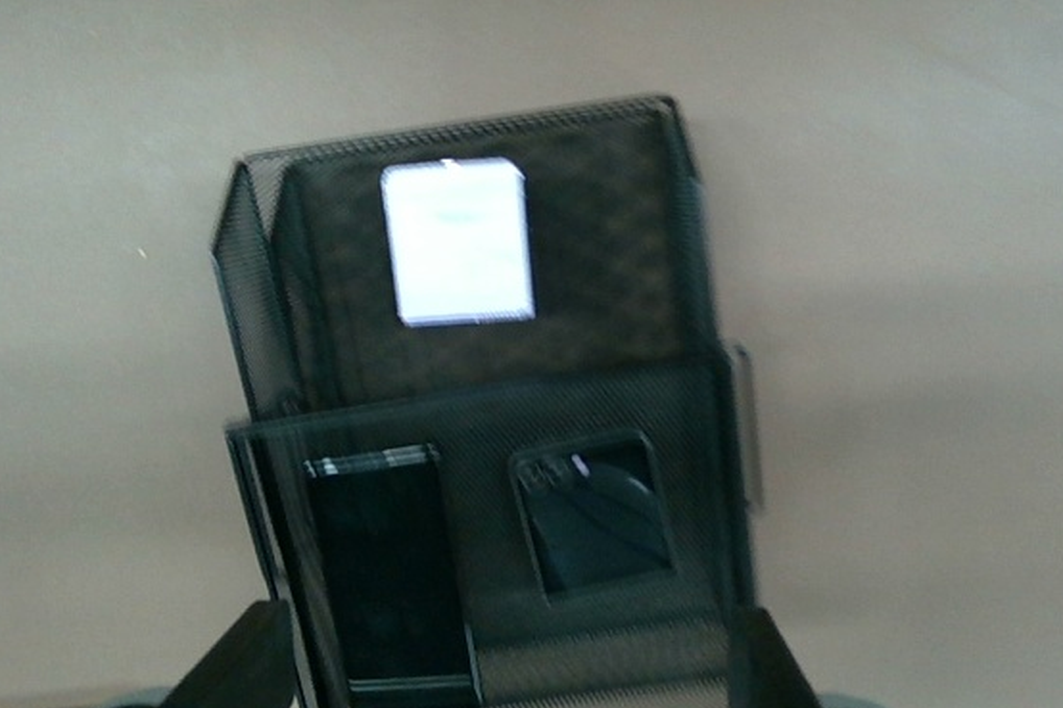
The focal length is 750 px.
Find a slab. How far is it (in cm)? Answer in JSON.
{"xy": [390, 582], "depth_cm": 40.4}
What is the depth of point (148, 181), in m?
0.479
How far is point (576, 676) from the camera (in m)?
0.439
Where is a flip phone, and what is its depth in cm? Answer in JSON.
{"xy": [593, 513], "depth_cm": 40.0}
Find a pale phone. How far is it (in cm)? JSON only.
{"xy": [457, 240], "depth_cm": 40.8}
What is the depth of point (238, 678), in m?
0.124
